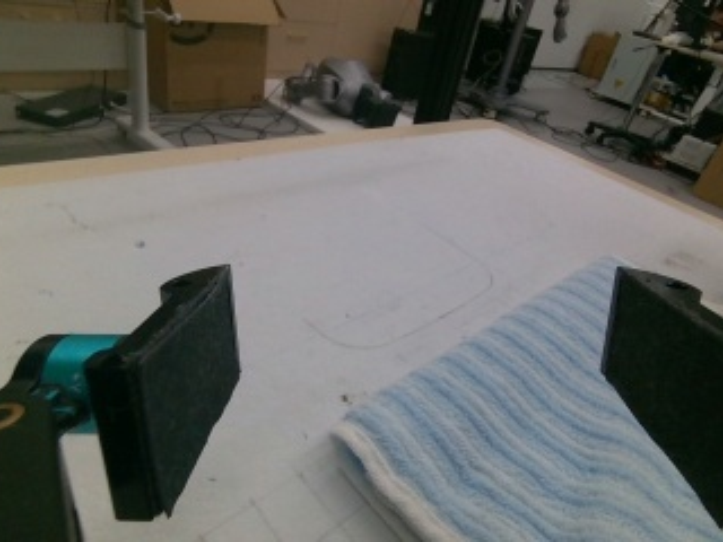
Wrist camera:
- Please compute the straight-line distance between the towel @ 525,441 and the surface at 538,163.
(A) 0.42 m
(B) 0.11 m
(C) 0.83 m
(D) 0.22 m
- A
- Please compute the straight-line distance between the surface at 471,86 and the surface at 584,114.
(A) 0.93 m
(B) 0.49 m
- A
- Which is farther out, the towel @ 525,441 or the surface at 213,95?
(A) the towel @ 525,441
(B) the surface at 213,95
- B
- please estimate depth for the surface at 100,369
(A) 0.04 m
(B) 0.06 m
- B
